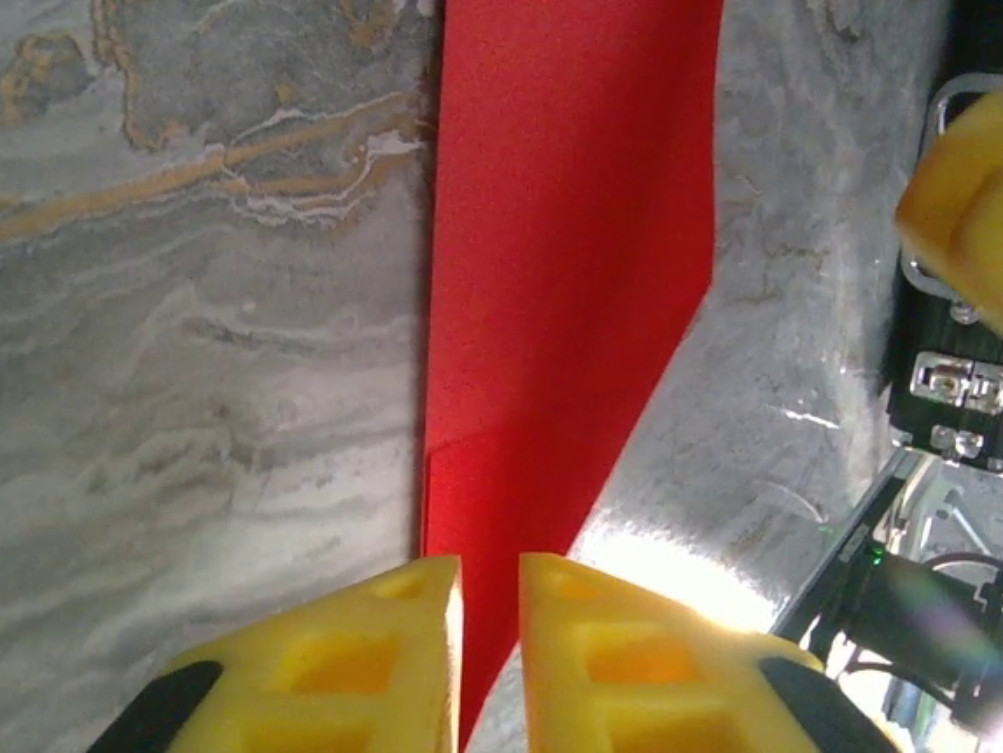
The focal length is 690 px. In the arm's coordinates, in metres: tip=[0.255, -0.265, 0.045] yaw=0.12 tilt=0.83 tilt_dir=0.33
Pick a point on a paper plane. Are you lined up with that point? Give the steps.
Paper plane: pixel (575, 228)
Going straight down, the gripper lands at: (346, 506)
Offset right in the image ≈ 0.056 m
Offset up in the image ≈ 0.041 m
Image right, in the arm's axes = (cos(yaw), sin(yaw)) = (cos(0.12), sin(0.12)) = (0.993, 0.120)
Image up, in the arm's axes = (-sin(yaw), cos(yaw)) = (-0.120, 0.993)
Move = offset right × image right + offset up × image up = 0.056 × (0.993, 0.120) + 0.041 × (-0.120, 0.993) = (0.051, 0.047) m
New position = tip + move = (0.255, -0.265) + (0.051, 0.047) = (0.306, -0.218) m
Length of the move = √(0.051² + 0.047²) = 0.069 m
Lined up (within 0.02 m)? 0.069 ≥ 0.02, so no
